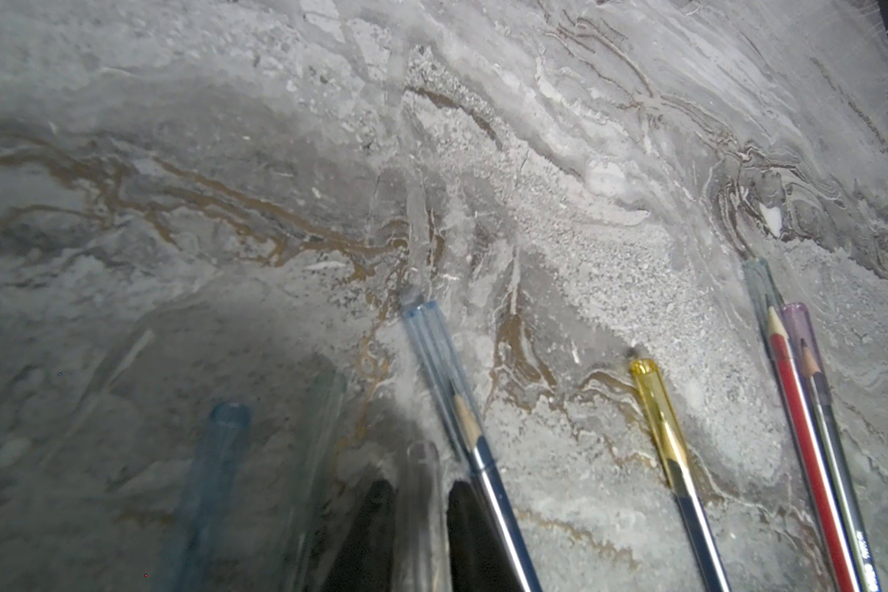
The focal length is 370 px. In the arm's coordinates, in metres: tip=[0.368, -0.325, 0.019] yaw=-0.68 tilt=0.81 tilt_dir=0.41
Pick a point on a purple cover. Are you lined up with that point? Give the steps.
Purple cover: at (799, 333)
Spot straight below the gripper: (415, 502)
Error right in the picture ≈ 0.200 m
Error up in the picture ≈ 0.051 m
Picture right, in the arm's axes = (cos(yaw), sin(yaw)) = (cos(-0.68), sin(-0.68)) = (0.778, -0.629)
Picture up, in the arm's axes = (-sin(yaw), cos(yaw)) = (0.629, 0.778)
Move = error right × picture right + error up × picture up = 0.200 × (0.778, -0.629) + 0.051 × (0.629, 0.778) = (0.188, -0.086) m
Target = tip + move = (0.368, -0.325) + (0.188, -0.086) = (0.556, -0.411) m
Distance to move = √(0.188² + (-0.086)²) = 0.207 m
Lined up (within 0.02 m)? 0.207 ≥ 0.02, so no
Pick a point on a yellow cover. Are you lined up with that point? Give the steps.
Yellow cover: at (658, 413)
Spot straight below the gripper: (415, 502)
Error right in the picture ≈ 0.092 m
Error up in the picture ≈ 0.019 m
Picture right, in the arm's axes = (cos(yaw), sin(yaw)) = (cos(-0.68), sin(-0.68)) = (0.778, -0.629)
Picture up, in the arm's axes = (-sin(yaw), cos(yaw)) = (0.629, 0.778)
Move = error right × picture right + error up × picture up = 0.092 × (0.778, -0.629) + 0.019 × (0.629, 0.778) = (0.084, -0.043) m
Target = tip + move = (0.368, -0.325) + (0.084, -0.043) = (0.452, -0.368) m
Distance to move = √(0.084² + (-0.043)²) = 0.094 m
Lined up (within 0.02 m)? 0.094 ≥ 0.02, so no
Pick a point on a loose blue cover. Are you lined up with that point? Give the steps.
Loose blue cover: at (221, 471)
Spot straight below the gripper: (415, 502)
Error right in the picture ≈ -0.047 m
Error up in the picture ≈ 0.011 m
Picture right, in the arm's axes = (cos(yaw), sin(yaw)) = (cos(-0.68), sin(-0.68)) = (0.778, -0.629)
Picture up, in the arm's axes = (-sin(yaw), cos(yaw)) = (0.629, 0.778)
Move = error right × picture right + error up × picture up = -0.047 × (0.778, -0.629) + 0.011 × (0.629, 0.778) = (-0.030, 0.038) m
Target = tip + move = (0.368, -0.325) + (-0.030, 0.038) = (0.338, -0.287) m
Distance to move = √((-0.030)² + 0.038²) = 0.048 m
Lined up (within 0.02 m)? 0.048 ≥ 0.02, so no
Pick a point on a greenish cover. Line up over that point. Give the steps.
Greenish cover: at (758, 287)
Spot straight below the gripper: (415, 502)
Error right in the picture ≈ 0.183 m
Error up in the picture ≈ 0.072 m
Picture right, in the arm's axes = (cos(yaw), sin(yaw)) = (cos(-0.68), sin(-0.68)) = (0.778, -0.629)
Picture up, in the arm's axes = (-sin(yaw), cos(yaw)) = (0.629, 0.778)
Move = error right × picture right + error up × picture up = 0.183 × (0.778, -0.629) + 0.072 × (0.629, 0.778) = (0.188, -0.059) m
Target = tip + move = (0.368, -0.325) + (0.188, -0.059) = (0.556, -0.384) m
Distance to move = √(0.188² + (-0.059)²) = 0.197 m
Lined up already (within 0.02 m)? 0.197 ≥ 0.02, so no
